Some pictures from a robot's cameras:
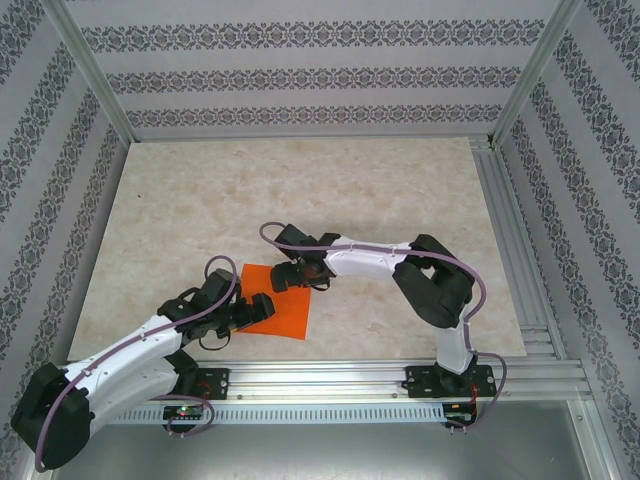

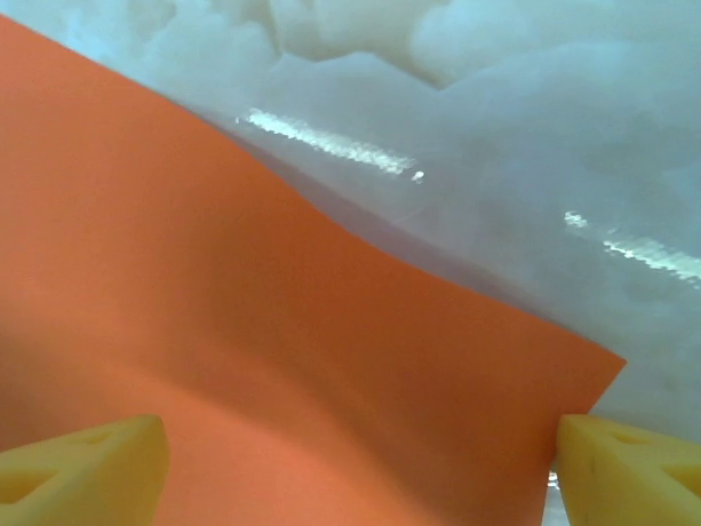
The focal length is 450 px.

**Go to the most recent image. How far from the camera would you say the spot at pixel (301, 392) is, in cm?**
10.6

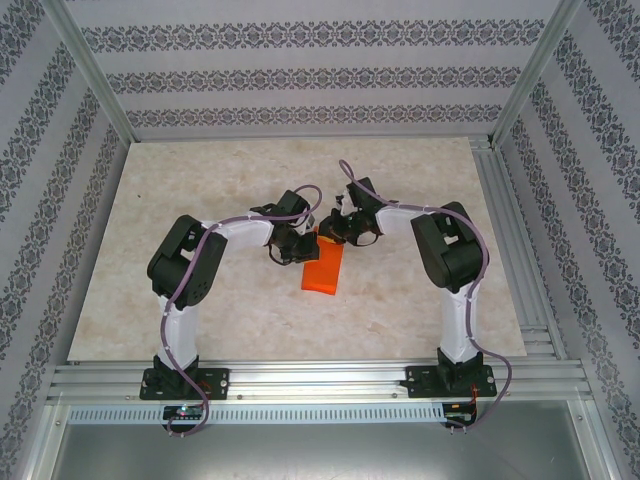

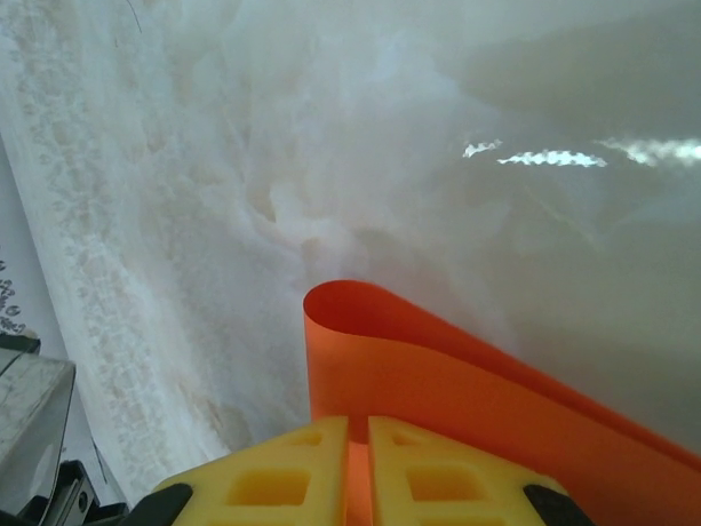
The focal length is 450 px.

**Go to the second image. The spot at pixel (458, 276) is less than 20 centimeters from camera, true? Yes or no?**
Yes

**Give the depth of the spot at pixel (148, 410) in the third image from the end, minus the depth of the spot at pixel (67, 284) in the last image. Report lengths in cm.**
-31.1

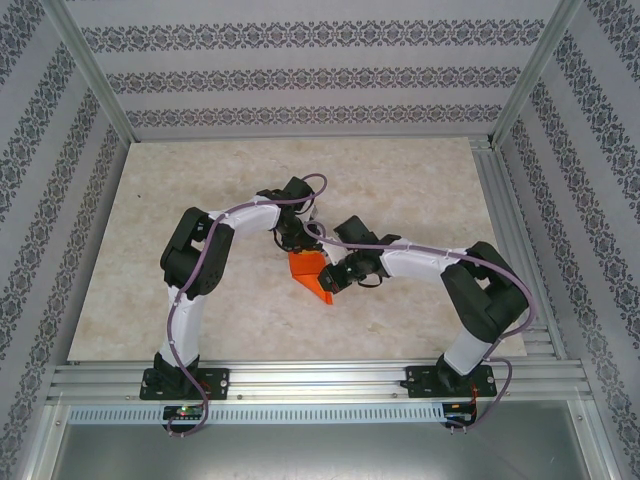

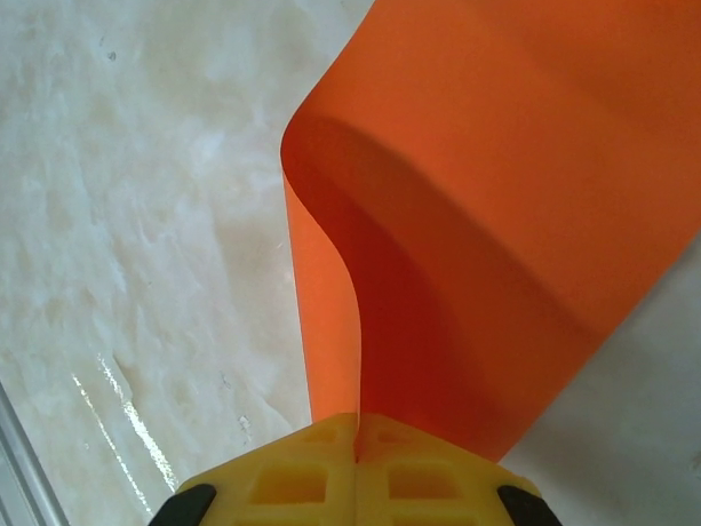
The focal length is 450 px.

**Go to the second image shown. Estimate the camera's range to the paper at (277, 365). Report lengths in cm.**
10.7

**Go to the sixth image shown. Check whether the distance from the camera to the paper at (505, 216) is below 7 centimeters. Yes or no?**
No

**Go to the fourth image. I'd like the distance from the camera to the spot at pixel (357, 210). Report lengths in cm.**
9.4

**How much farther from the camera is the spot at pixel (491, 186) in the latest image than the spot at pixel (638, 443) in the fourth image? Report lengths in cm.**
4.6

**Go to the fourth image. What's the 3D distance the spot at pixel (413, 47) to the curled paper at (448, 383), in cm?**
5.7

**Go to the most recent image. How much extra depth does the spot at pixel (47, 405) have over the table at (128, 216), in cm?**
3.4

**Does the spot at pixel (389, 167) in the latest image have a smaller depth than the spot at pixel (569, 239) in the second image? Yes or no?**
No

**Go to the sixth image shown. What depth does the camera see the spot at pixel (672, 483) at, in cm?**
9.0

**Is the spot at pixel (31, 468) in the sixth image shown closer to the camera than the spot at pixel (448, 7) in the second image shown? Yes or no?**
No

